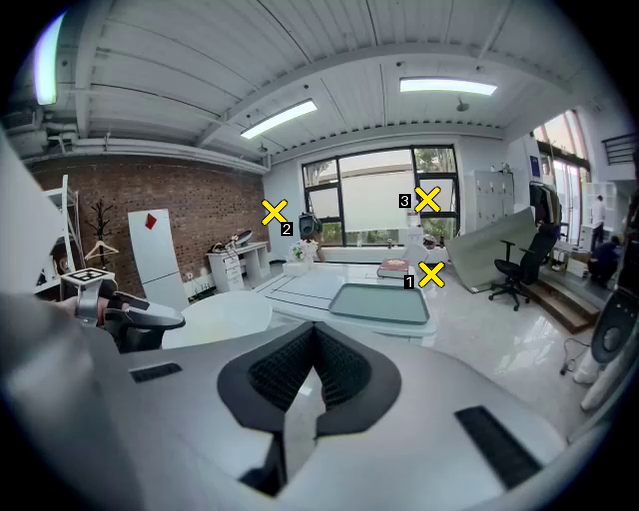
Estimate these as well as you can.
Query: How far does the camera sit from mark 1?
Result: It's roughly 7.9 ft from the lens.
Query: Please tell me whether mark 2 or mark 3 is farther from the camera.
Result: It would be mark 2.
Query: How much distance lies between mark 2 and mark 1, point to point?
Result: That's roughly 13.1 ft.
